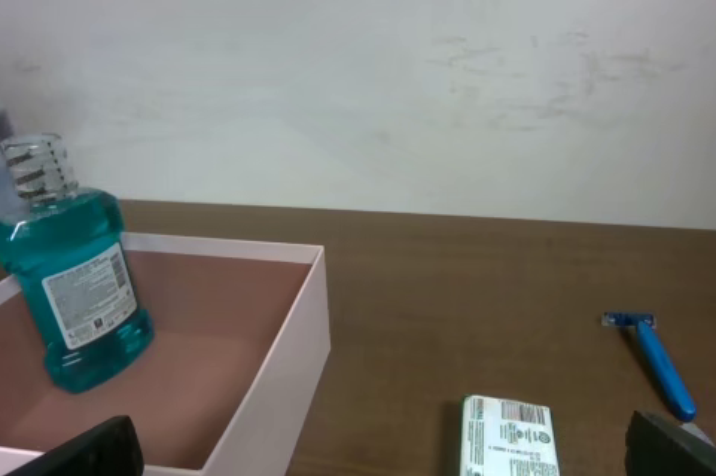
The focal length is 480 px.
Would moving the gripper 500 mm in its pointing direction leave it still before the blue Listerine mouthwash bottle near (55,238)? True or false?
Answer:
false
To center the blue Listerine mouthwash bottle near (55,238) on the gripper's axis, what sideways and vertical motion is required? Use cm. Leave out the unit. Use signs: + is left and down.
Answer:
[20.0, 3.9]
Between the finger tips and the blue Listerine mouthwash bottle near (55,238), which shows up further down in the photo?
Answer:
the finger tips
